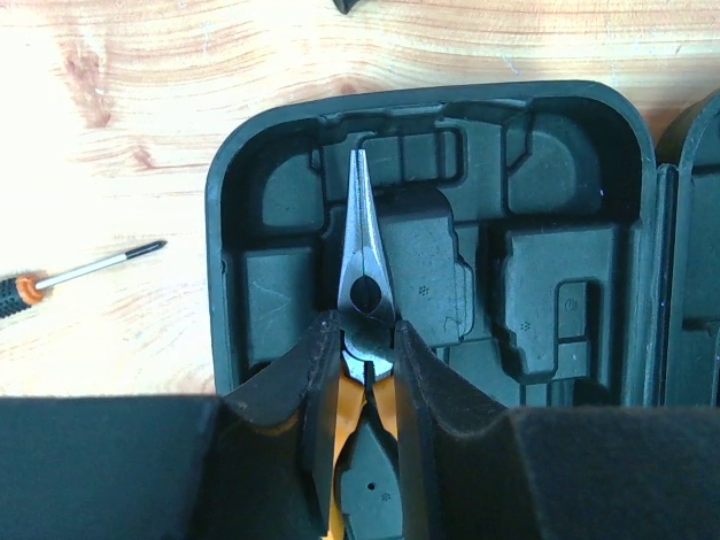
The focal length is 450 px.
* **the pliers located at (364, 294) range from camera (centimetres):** 14.0
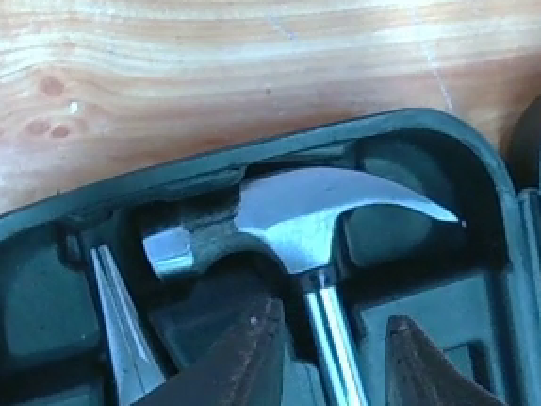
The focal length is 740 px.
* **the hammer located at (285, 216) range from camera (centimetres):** 17.3
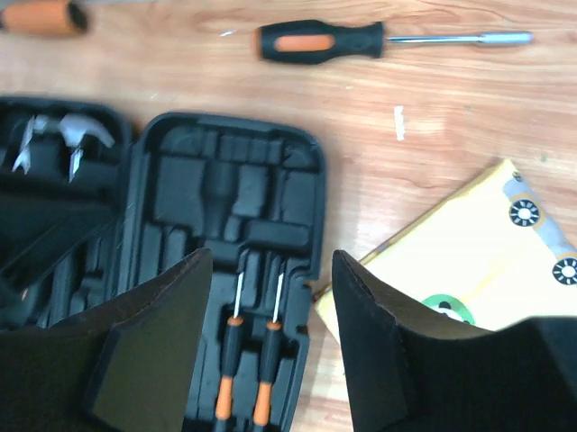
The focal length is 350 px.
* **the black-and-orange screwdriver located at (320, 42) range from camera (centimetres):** 24.9
